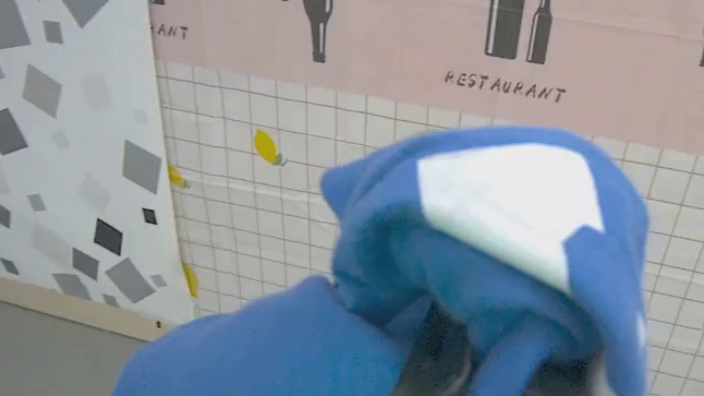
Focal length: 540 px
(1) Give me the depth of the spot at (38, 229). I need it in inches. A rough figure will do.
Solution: 48 inches.
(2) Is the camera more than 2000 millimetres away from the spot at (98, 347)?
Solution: No.
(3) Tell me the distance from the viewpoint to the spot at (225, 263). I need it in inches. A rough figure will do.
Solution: 42 inches.
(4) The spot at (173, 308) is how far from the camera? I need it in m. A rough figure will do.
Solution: 1.17 metres.
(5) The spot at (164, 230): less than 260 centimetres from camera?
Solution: Yes.
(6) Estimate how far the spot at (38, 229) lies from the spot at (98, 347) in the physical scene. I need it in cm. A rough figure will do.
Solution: 28 centimetres.
